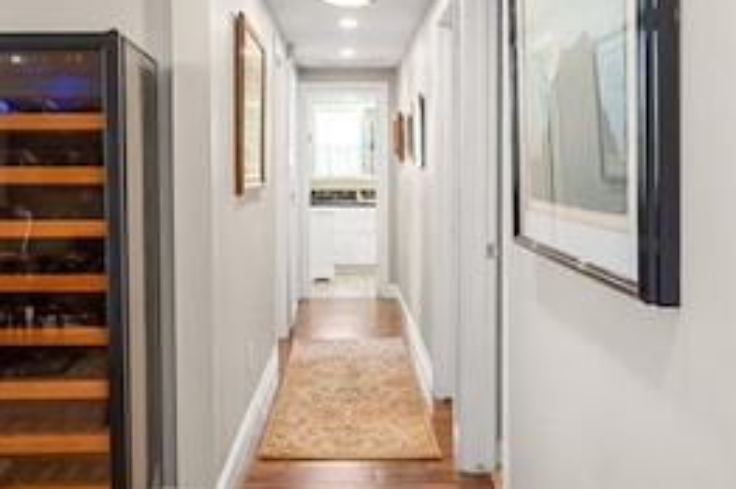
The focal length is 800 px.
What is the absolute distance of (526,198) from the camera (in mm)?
2179

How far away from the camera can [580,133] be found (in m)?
1.66

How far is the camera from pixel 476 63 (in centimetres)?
347

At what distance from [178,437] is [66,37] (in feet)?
4.89

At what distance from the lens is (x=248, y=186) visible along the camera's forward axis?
3621 mm

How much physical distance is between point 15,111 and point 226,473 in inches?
63.0

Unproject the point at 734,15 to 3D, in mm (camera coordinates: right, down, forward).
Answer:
(493, -311, 1069)

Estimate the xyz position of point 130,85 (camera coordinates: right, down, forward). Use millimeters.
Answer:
(-783, -527, 2603)

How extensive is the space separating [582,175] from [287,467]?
97.1 inches

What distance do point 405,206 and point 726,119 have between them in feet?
18.8

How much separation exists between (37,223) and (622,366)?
184 centimetres

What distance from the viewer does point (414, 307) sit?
5.99m

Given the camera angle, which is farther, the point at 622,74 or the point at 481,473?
the point at 481,473

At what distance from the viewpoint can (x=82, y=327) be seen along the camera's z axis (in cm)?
260

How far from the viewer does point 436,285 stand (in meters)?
4.52

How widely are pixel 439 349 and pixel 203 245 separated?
6.65ft

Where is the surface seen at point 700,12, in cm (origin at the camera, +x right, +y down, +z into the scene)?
(49, -34, 117)

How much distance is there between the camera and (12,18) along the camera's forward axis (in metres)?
2.76

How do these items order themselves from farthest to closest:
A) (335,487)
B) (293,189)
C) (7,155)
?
1. (293,189)
2. (335,487)
3. (7,155)

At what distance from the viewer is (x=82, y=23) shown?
2.80 meters

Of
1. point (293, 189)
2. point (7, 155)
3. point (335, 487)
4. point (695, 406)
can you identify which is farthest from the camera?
point (293, 189)

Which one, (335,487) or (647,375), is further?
(335,487)
